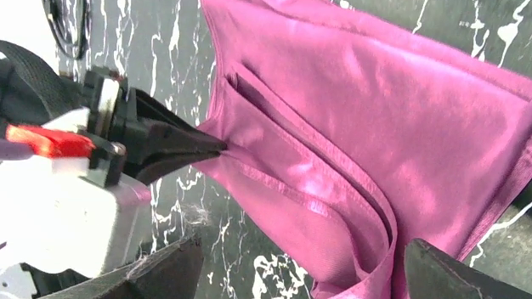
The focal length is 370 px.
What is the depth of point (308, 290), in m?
0.293
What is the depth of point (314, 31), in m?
0.221
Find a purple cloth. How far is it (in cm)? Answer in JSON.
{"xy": [386, 153], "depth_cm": 21.8}
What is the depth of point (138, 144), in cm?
20.0
